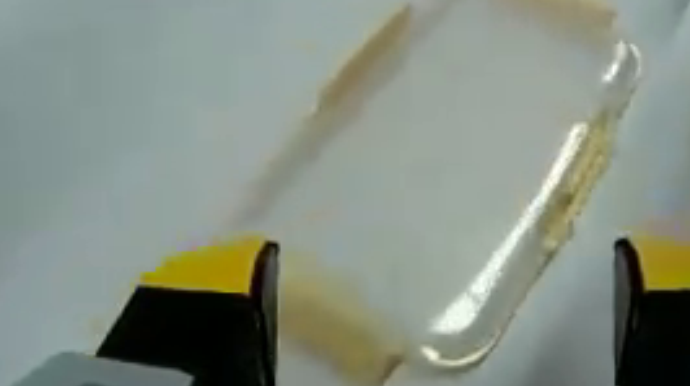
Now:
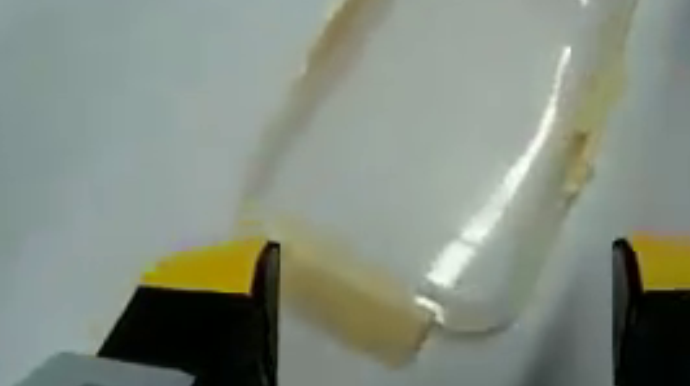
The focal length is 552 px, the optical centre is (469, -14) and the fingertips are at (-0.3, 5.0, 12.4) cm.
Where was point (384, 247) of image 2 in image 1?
[378, 286]
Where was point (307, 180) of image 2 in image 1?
[306, 213]
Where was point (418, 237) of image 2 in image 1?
[415, 280]
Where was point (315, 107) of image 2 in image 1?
[321, 145]
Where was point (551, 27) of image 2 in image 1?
[559, 93]
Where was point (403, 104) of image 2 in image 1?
[409, 153]
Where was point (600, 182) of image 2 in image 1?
[580, 241]
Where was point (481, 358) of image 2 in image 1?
out of view
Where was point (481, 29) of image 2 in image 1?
[492, 89]
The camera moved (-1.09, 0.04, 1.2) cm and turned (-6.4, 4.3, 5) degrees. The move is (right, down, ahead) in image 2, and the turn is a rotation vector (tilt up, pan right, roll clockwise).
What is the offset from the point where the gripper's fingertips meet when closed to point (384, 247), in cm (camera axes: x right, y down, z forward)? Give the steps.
In image 1: (378, 286)
Lens distortion: too large to triangulate
Depth ≈ 17.2 cm
Right of the camera ≈ -2.9 cm
Down from the camera ≈ 8.9 cm
From the fingertips = (right, down, depth) - fingertips = (-2.9, 8.9, 17.2) - (-0.3, 5.0, 12.4) = (-2.6, 3.9, 4.8) cm
Would closing now pinch that exact spot? no
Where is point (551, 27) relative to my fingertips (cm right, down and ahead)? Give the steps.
In image 1: (559, 93)
Lens distortion: small
With the camera's turn undone = (559, 93) rotated by (6.4, -4.3, -5) degrees = (522, 23)
Disparity in x = 522 - 551 = -29 px
Pixels from centre = 522 - 469 = 53 px
Depth = (focal length × move right - pixels from centre × move ahead) / disparity = (552 × (-1.09) - 53 × 1.2) / (-29) = (-601.68 - 63.6) / (-29) = -665.28 / (-29) = 22.9 cm
Right of the camera = (x - centre x) × depth / focal length = (551 - 469) × 22.9 / 552 = 3.4 cm
Down from the camera = (y - centre y) × depth / focal length = (27 - (-14)) × 22.9 / 552 = 1.7 cm
From the fingertips = (right, down, depth) - fingertips = (3.4, 1.7, 22.9) - (-0.3, 5.0, 12.4) = (3.7, -3.3, 10.5) cm
Would closing now pinch that exact spot? no
